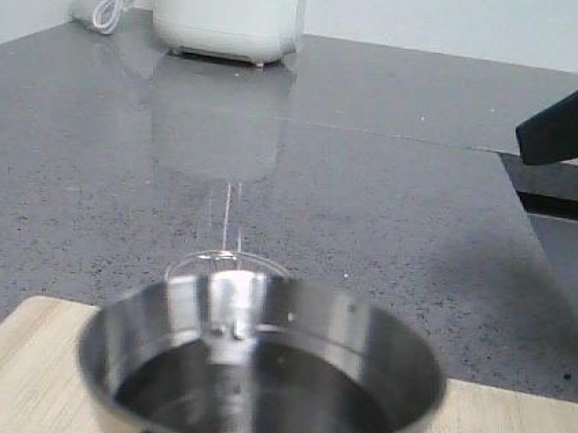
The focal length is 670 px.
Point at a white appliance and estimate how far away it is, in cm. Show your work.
Pixel: (240, 25)
Edge pixels: (156, 28), (302, 28)
Apparent span = 302 − 156 = 146 px
Real span ≈ 20.4 cm
Depth = focal length × real span / apparent span = 670 × 20.4 / 146 = 93.6 cm
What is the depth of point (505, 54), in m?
1.20
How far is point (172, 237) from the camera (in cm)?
45.0
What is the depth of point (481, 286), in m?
0.44
